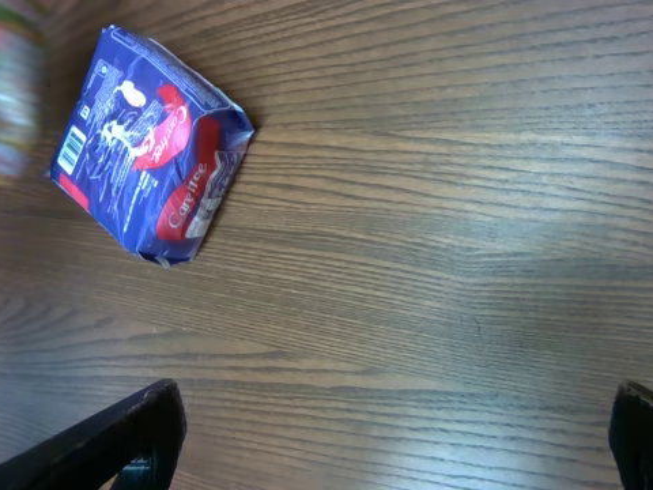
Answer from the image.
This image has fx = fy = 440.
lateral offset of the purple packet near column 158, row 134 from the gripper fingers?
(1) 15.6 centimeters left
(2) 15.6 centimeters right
(1) 15.6 centimeters left
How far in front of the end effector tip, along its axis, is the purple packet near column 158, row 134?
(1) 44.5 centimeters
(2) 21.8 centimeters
(2) 21.8 centimeters
